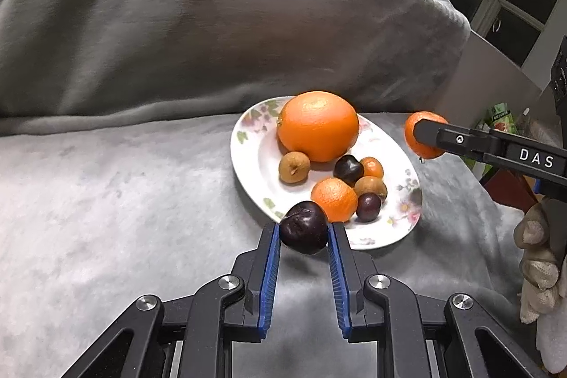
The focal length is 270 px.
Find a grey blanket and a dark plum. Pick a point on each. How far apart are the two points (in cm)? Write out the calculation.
Grey blanket: pixel (86, 201), depth ≈ 15.3 cm
Dark plum: pixel (303, 227), depth ≈ 11.8 cm
Offset across the image ≈ 15.9 cm
Depth offset = 15.3 − 11.8 = 3.5 cm
Distance = √(offset across the image² + depth offset²) = √(15.9² + 3.5²) = 16.3 cm
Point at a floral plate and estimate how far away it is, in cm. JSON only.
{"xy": [246, 157], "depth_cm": 21.1}
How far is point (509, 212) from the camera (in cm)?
31.0
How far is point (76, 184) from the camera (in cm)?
15.7
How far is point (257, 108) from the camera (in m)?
0.25
